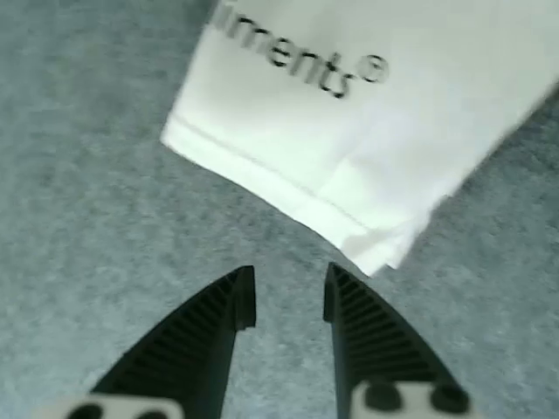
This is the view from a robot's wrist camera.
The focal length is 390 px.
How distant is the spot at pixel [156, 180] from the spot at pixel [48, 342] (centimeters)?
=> The distance is about 17.8 centimeters.
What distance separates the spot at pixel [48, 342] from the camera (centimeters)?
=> Around 31.1 centimeters.
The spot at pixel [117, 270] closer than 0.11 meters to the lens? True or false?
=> false
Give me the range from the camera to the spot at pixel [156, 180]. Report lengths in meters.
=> Maybe 0.239 meters.
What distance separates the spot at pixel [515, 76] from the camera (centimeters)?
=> Roughly 17.8 centimeters from the viewpoint.
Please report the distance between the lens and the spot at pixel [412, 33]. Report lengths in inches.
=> 7.2 inches.
